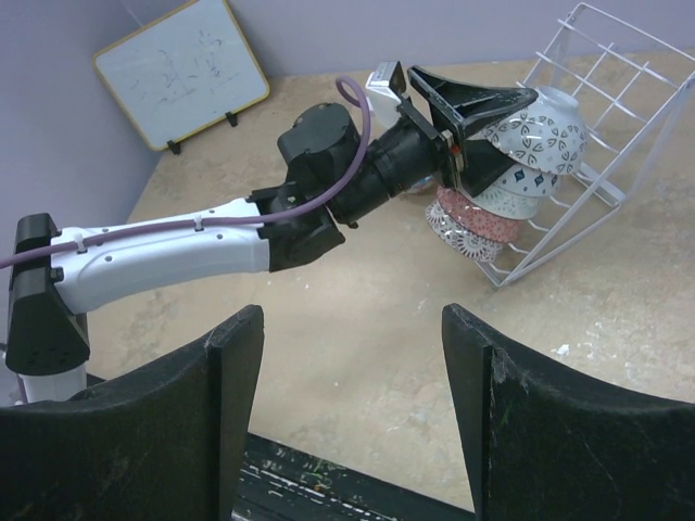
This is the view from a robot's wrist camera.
- Pixel (x=551, y=446) is less than 3.6cm from camera, true? (Y/N)
- N.
- What's the depth to pixel (x=314, y=191), in centimetres? No need to be exact.
- 39cm.
- What distance separates pixel (x=497, y=168) from the camera, in centimetres? No need to be exact.
- 44cm.
- What distance is pixel (x=197, y=134) from the camera at, in centimetres? No need to be exact.
- 95cm.
- Distance of pixel (x=545, y=494) from camera < 20cm? (Y/N)
- Y.
